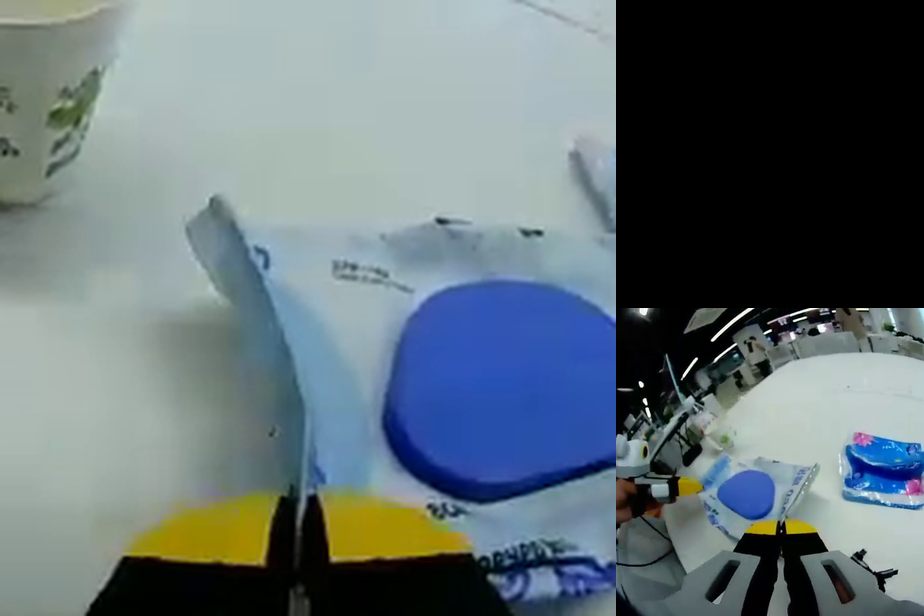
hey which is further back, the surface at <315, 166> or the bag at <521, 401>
The surface at <315, 166> is deeper.

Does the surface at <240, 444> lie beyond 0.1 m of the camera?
Yep

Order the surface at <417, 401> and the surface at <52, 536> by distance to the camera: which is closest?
The surface at <52, 536>, I think.

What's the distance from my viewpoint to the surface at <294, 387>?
About 0.143 m from the camera.

